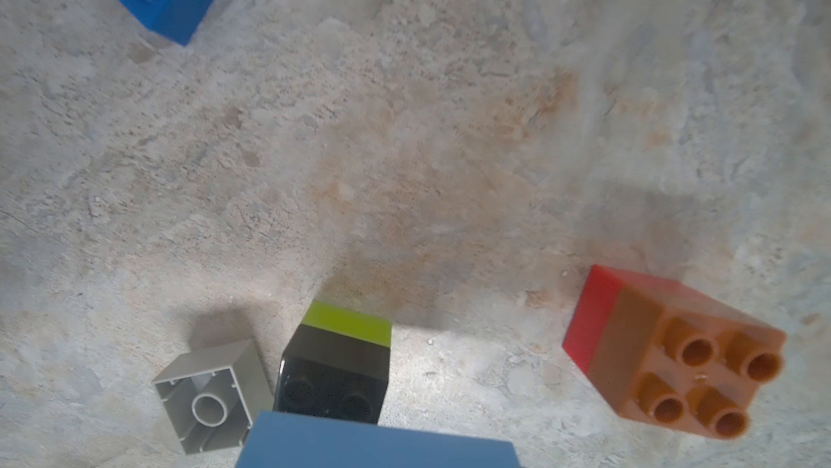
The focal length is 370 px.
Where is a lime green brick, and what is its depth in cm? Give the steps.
Pixel: (330, 318)
Edge pixels: (306, 311), (391, 334)
Span in pixels = sqrt((391 - 306)^2 + (334 - 311)^2) = 88 px
Physical span ≈ 3.1 cm
Depth = focal length * physical span / span in pixels = 370 * 3.1 / 88 = 13.0 cm
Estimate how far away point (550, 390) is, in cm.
14.9
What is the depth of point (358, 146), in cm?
13.0
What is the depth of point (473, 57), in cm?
12.0
